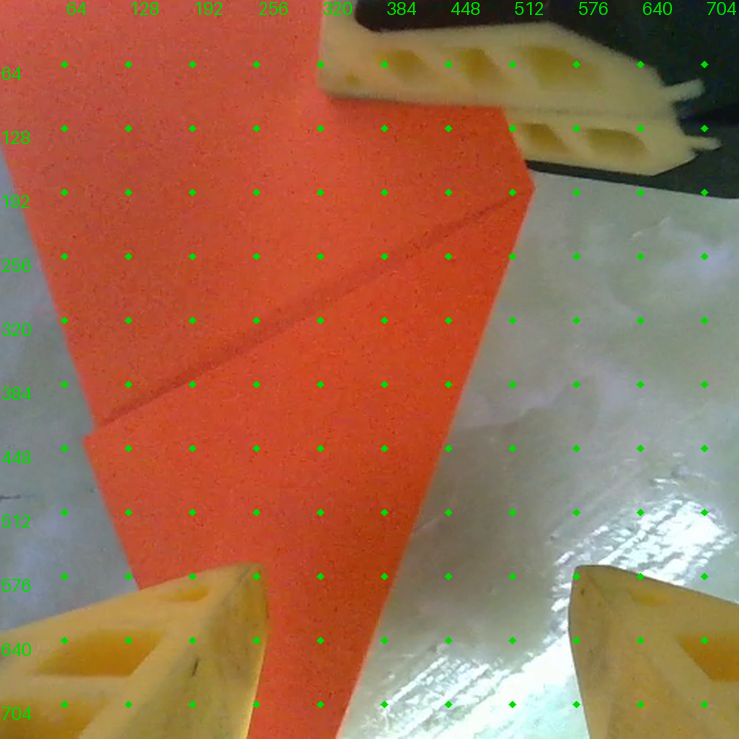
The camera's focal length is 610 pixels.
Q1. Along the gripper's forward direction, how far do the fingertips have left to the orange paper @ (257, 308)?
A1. 4.7 centimetres

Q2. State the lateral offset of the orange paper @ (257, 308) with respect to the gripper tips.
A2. Left 3.4 centimetres

